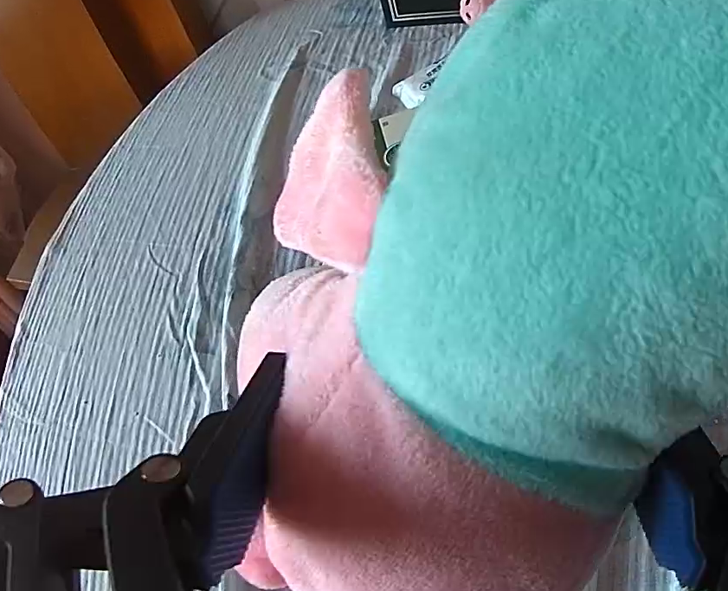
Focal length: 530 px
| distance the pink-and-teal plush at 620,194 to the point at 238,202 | 456mm |
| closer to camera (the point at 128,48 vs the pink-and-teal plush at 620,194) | the pink-and-teal plush at 620,194 |
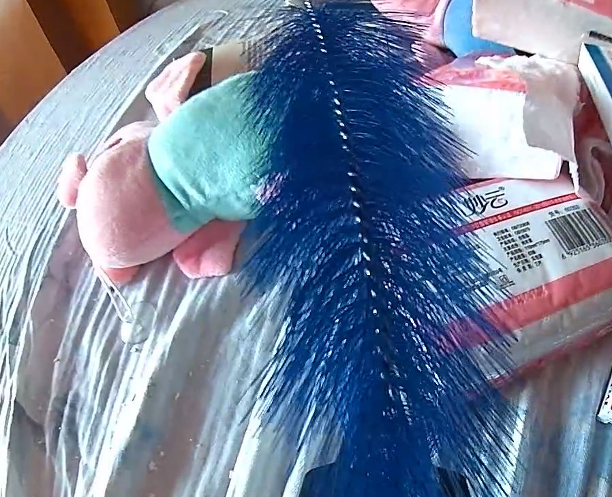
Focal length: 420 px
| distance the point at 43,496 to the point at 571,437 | 324mm |
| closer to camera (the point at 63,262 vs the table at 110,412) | the table at 110,412 |
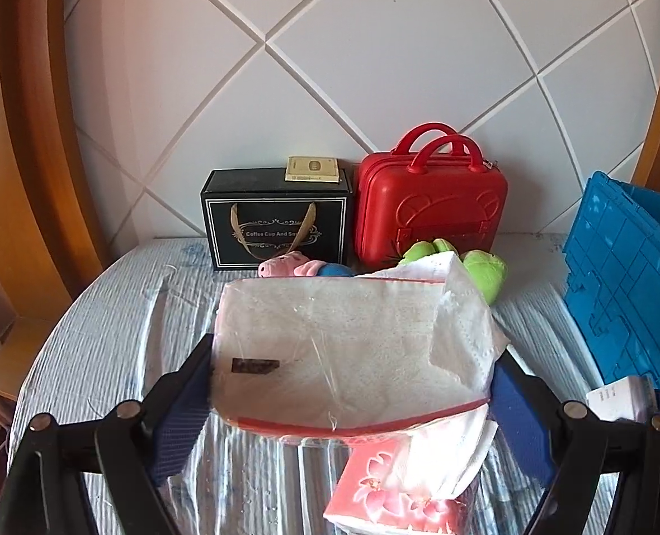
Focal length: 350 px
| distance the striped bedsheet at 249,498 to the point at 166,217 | 642mm |
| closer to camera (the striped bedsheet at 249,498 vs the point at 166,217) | the striped bedsheet at 249,498 |
